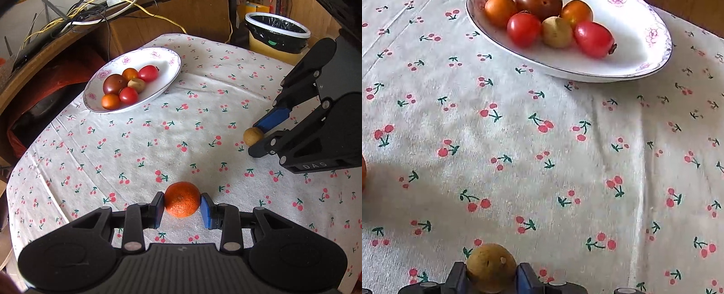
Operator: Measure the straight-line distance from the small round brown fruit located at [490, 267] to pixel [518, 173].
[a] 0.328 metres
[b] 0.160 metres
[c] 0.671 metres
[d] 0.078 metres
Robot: [d] 0.078 metres
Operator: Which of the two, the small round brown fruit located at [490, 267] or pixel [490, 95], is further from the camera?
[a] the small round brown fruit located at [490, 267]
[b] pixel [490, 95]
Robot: [b] pixel [490, 95]
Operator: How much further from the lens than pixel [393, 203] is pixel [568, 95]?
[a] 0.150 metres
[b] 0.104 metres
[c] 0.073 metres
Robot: [c] 0.073 metres
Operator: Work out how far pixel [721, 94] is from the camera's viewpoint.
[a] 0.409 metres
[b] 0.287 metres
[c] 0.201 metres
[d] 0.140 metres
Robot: [b] 0.287 metres
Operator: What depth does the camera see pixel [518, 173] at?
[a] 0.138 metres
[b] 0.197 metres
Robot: [b] 0.197 metres
